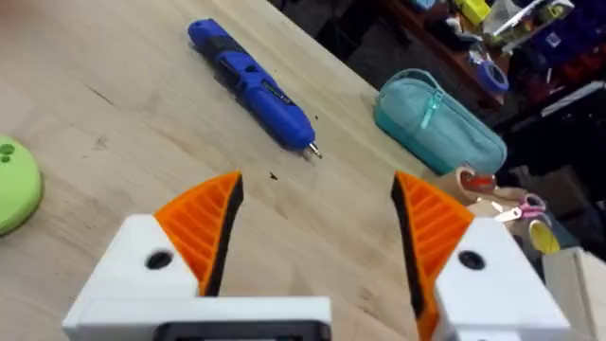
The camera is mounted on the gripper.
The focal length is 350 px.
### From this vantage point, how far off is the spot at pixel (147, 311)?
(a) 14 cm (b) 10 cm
b

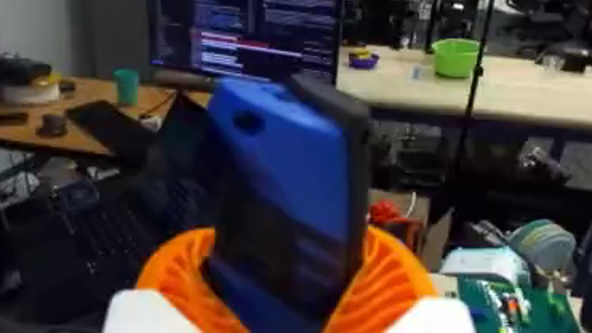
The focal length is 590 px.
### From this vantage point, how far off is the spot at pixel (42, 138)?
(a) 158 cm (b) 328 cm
a

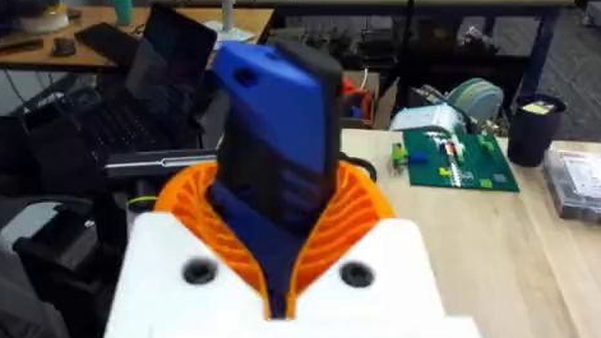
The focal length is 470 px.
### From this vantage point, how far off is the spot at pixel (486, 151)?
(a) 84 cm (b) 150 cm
a

